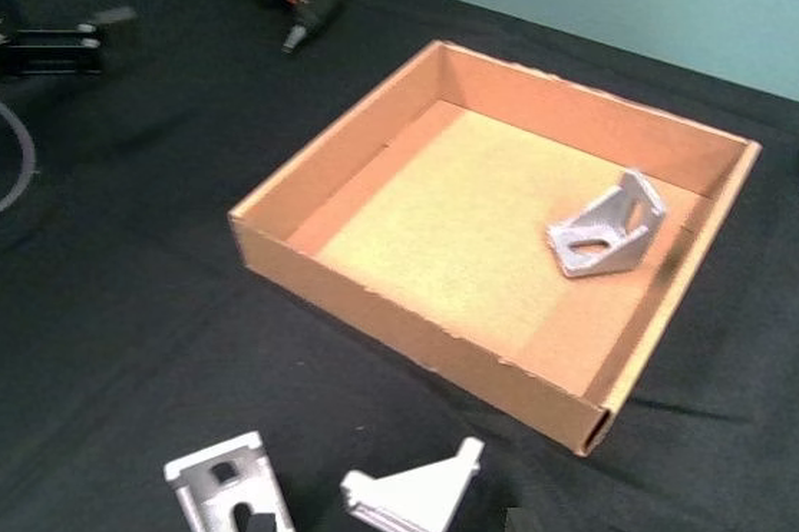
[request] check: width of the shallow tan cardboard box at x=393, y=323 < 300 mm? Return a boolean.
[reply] true
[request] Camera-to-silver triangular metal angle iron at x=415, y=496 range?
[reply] 202 mm
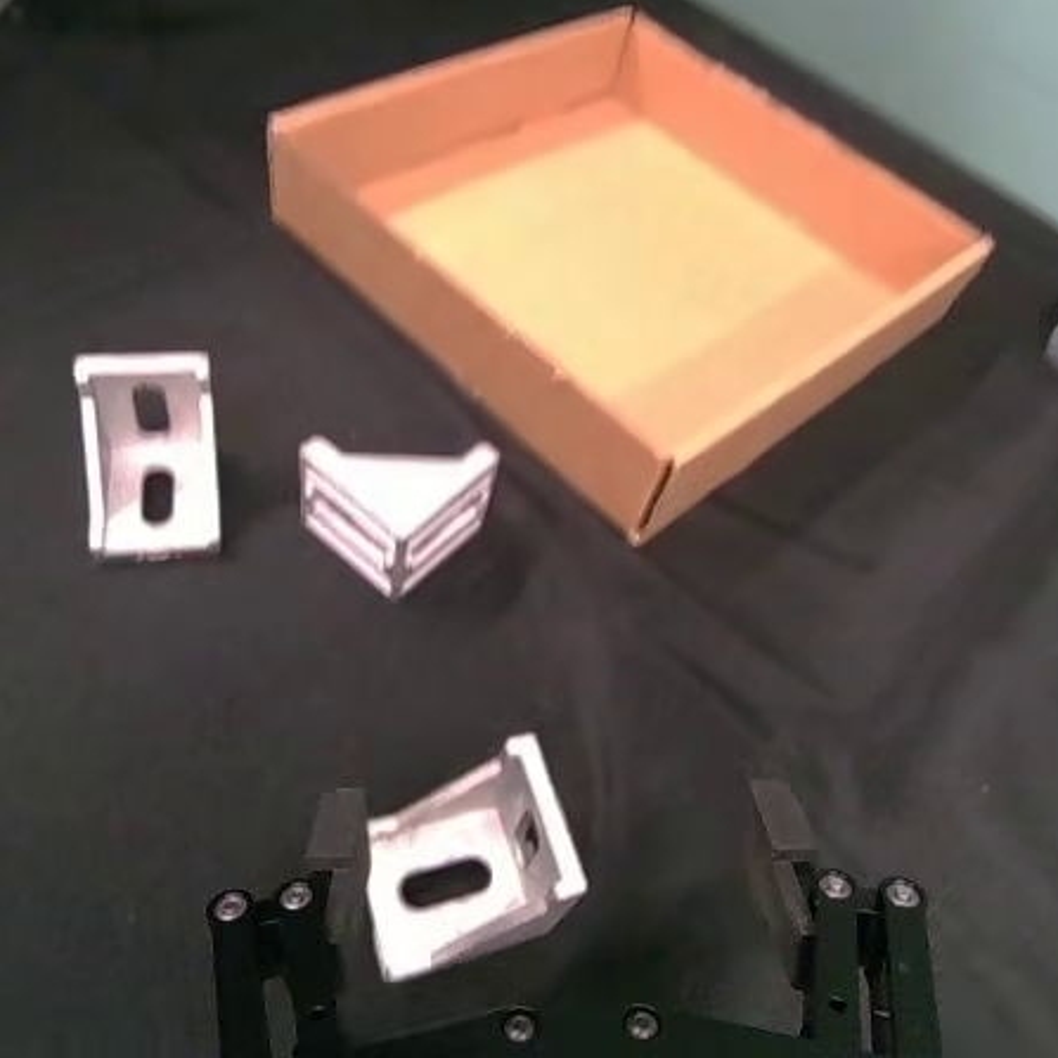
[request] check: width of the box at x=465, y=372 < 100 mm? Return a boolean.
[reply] false
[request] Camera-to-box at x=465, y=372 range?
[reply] 318 mm
